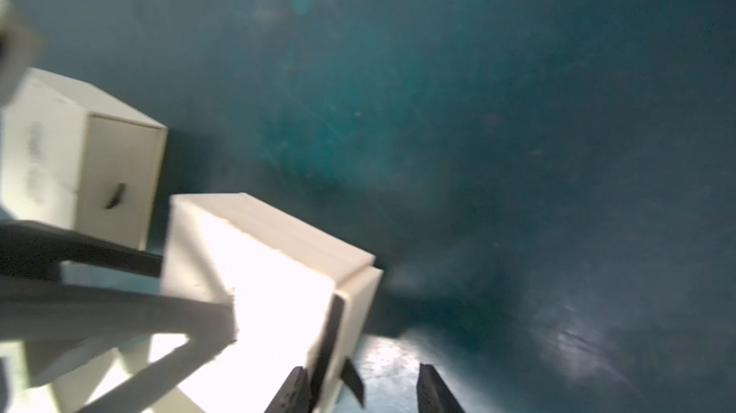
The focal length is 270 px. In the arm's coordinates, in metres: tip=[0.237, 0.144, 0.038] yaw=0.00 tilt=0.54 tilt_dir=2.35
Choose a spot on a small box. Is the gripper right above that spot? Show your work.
Small box: pixel (81, 147)
Going straight down, the gripper lands at: (378, 345)
Gap right in the image ≈ -0.135 m
Gap up in the image ≈ 0.084 m
Image right, in the arm's axes = (cos(yaw), sin(yaw)) = (cos(0.00), sin(0.00)) = (1.000, 0.000)
Image up, in the arm's axes = (-sin(yaw), cos(yaw)) = (0.000, 1.000)
Move = gap right · image right + gap up · image up = -0.135 · (1.000, 0.000) + 0.084 · (0.000, 1.000) = (-0.135, 0.084) m
New position = tip + move = (0.237, 0.144) + (-0.135, 0.084) = (0.102, 0.228) m
Distance to move = √((-0.135)² + 0.084²) = 0.159 m
Lined up (within 0.02 m)? 0.159 ≥ 0.02, so no
